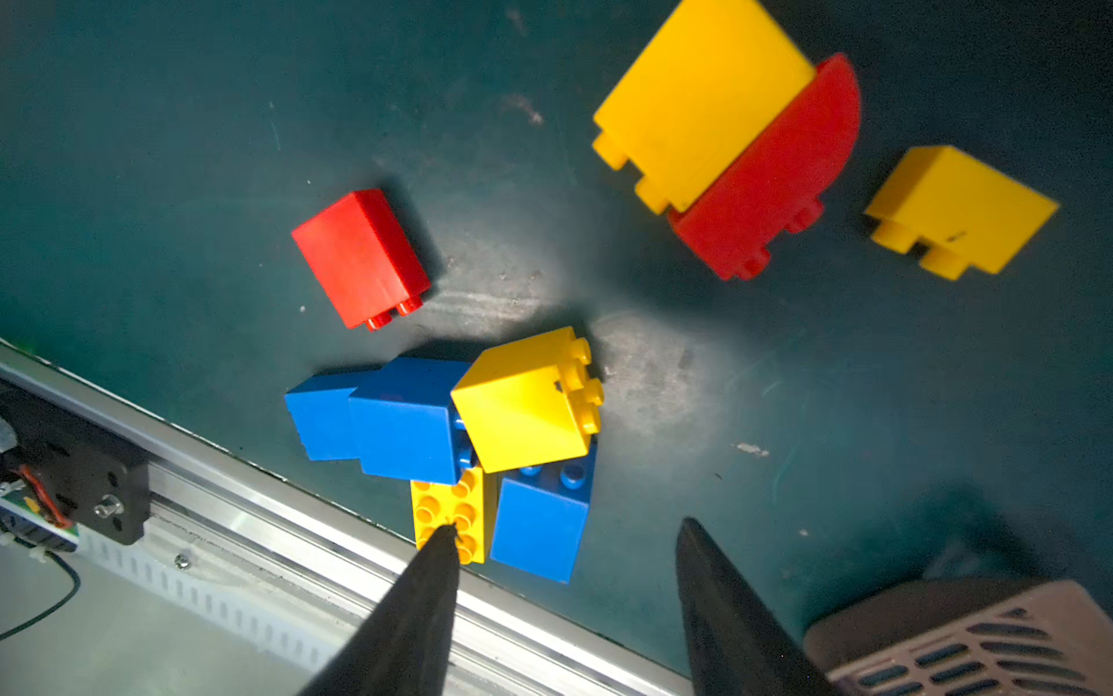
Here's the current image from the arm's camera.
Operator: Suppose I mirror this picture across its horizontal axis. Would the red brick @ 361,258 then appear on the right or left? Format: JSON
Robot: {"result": "left"}
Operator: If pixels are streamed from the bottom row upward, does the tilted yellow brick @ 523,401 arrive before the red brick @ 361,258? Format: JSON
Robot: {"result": "yes"}
